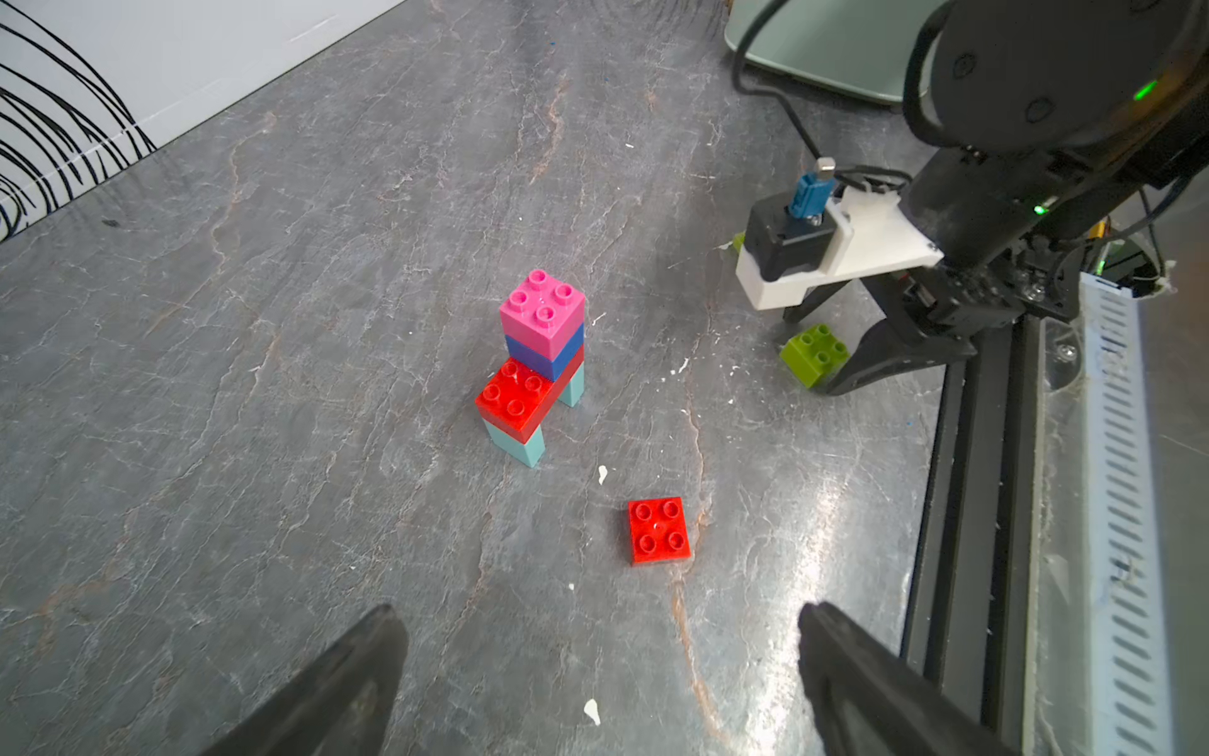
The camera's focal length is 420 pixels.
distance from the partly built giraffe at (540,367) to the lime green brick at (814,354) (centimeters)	20
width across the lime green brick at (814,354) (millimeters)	37
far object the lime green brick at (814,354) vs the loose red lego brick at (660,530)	lime green brick
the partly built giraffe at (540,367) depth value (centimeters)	23
